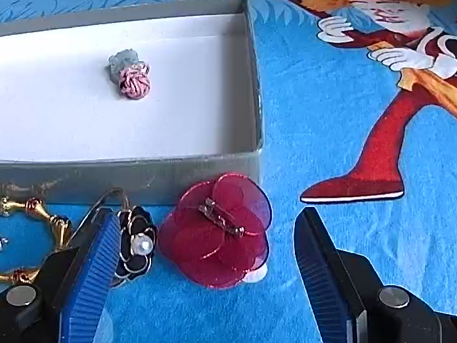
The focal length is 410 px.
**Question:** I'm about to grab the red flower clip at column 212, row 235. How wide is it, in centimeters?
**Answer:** 4.4

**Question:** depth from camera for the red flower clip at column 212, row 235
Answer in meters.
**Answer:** 0.148

